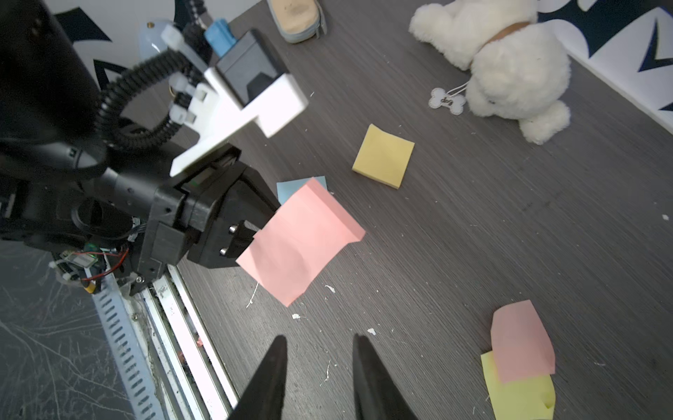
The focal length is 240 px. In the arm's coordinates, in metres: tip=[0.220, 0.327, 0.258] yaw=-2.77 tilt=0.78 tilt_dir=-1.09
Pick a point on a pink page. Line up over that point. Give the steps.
Pink page: pixel (524, 359)
Spot straight below the gripper: (344, 308)
Gap right in the picture ≈ 0.208 m
Gap up in the picture ≈ -0.049 m
Picture right, in the arm's axes = (cos(yaw), sin(yaw)) = (cos(-2.77), sin(-2.77)) = (-0.932, -0.363)
Picture up, in the arm's axes = (-sin(yaw), cos(yaw)) = (0.363, -0.932)
Move = gap right * picture right + gap up * picture up = 0.208 * (-0.932, -0.363) + (-0.049) * (0.363, -0.932) = (-0.212, -0.030) m
Target = tip + move = (0.220, 0.327) + (-0.212, -0.030) = (0.008, 0.297) m
Length of the move = sqrt((-0.212)^2 + (-0.030)^2) = 0.214 m
Lined up before moving (within 0.02 m)? 0.214 >= 0.02, so no
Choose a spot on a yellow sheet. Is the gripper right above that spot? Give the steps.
Yellow sheet: pixel (382, 161)
Spot straight below the gripper: (344, 308)
Gap right in the picture ≈ 0.062 m
Gap up in the picture ≈ 0.199 m
Picture right, in the arm's axes = (cos(yaw), sin(yaw)) = (cos(-2.77), sin(-2.77)) = (-0.932, -0.363)
Picture up, in the arm's axes = (-sin(yaw), cos(yaw)) = (0.363, -0.932)
Move = gap right * picture right + gap up * picture up = 0.062 * (-0.932, -0.363) + 0.199 * (0.363, -0.932) = (0.014, -0.208) m
Target = tip + move = (0.220, 0.327) + (0.014, -0.208) = (0.234, 0.119) m
Length of the move = sqrt(0.014^2 + (-0.208)^2) = 0.208 m
Lined up (within 0.02 m)? 0.208 >= 0.02, so no
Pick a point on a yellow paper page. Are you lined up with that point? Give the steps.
Yellow paper page: pixel (522, 400)
Spot straight below the gripper: (344, 308)
Gap right in the picture ≈ 0.206 m
Gap up in the picture ≈ -0.091 m
Picture right, in the arm's axes = (cos(yaw), sin(yaw)) = (cos(-2.77), sin(-2.77)) = (-0.932, -0.363)
Picture up, in the arm's axes = (-sin(yaw), cos(yaw)) = (0.363, -0.932)
Move = gap right * picture right + gap up * picture up = 0.206 * (-0.932, -0.363) + (-0.091) * (0.363, -0.932) = (-0.225, 0.010) m
Target = tip + move = (0.220, 0.327) + (-0.225, 0.010) = (-0.005, 0.337) m
Length of the move = sqrt((-0.225)^2 + 0.010^2) = 0.225 m
Lined up (within 0.02 m)? 0.225 >= 0.02, so no
